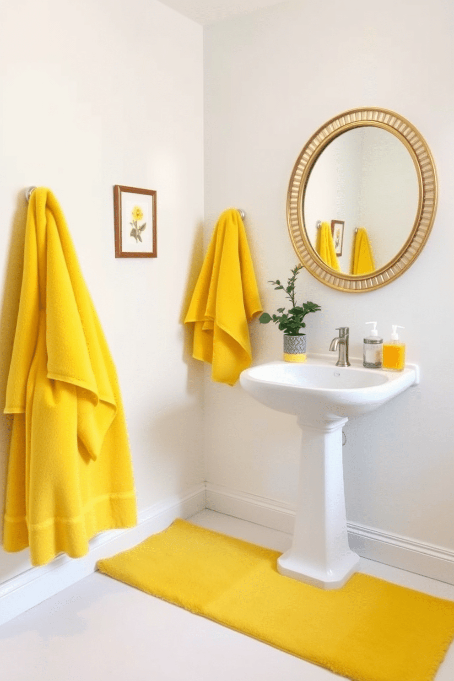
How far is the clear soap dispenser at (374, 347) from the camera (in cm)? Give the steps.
Endpoints: (373, 321), (372, 368)
Actual span ≈ 17.4 cm
Span in the image = √((373 − 372)² + (368 − 321)²) = 47 px
Focal length ≈ 600 px
Distance = focal length × actual span / span in the image = 600 × 17.4 / 47 = 222.1 cm
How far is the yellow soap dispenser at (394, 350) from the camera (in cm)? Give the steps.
Endpoints: (394, 324), (394, 369)
Actual span ≈ 16.2 cm
Span in the image = 369 − 324 = 45 px
Distance = focal length × actual span / span in the image = 600 × 16.2 / 45 = 216.0 cm
